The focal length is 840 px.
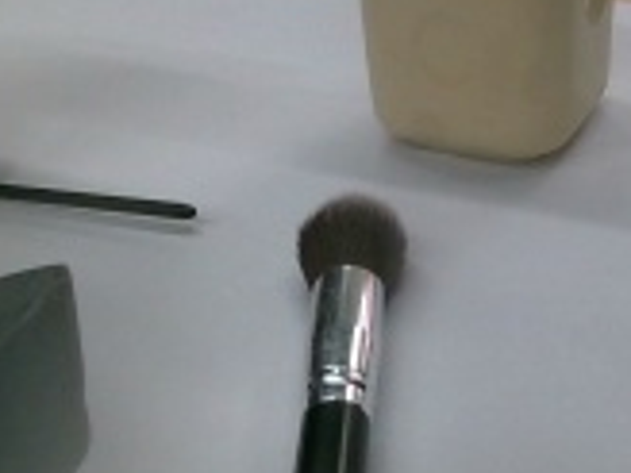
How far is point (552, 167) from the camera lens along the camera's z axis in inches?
12.03

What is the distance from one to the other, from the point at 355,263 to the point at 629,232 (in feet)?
0.312

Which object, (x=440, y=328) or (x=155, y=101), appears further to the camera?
(x=155, y=101)

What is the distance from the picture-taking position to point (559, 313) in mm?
237

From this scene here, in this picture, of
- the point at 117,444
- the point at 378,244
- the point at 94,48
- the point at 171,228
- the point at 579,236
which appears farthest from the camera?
the point at 94,48

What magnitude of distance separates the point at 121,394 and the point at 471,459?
0.323 feet

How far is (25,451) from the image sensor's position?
7.9 centimetres

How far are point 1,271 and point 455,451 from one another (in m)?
0.175

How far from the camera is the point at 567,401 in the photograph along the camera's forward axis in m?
0.209

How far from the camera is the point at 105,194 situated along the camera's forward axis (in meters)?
0.335

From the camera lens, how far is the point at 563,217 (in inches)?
10.92

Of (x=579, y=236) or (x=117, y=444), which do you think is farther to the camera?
(x=579, y=236)

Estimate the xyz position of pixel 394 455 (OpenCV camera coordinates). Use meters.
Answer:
(0.020, 0.054, 0.203)

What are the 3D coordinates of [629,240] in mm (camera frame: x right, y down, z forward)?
(102, 1, 261)

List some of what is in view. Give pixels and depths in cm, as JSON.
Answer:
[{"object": "brush", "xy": [340, 355], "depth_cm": 21.4}]

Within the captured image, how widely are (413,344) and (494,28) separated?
11.4cm

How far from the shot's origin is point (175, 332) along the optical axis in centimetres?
25.6

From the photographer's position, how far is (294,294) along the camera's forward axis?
10.40 inches
